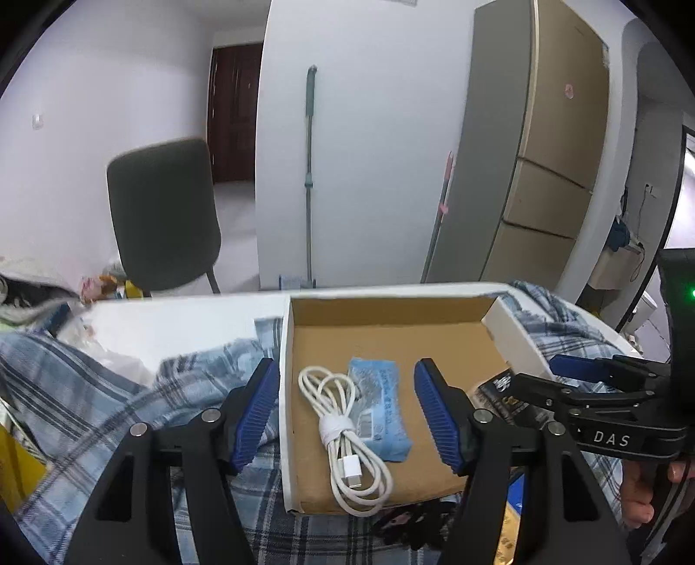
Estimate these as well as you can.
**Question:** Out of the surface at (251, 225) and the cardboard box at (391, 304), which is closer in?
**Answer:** The cardboard box at (391, 304) is closer.

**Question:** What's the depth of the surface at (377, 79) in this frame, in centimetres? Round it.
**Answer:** The surface at (377, 79) sits about 88 cm away.

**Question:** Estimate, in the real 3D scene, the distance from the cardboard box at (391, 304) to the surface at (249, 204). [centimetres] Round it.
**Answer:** About 301 cm, straight-line.

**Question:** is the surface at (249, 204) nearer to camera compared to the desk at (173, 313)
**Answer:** no

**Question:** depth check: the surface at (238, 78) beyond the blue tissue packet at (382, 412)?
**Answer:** yes

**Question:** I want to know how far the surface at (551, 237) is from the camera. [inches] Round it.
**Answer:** 35 in or so.

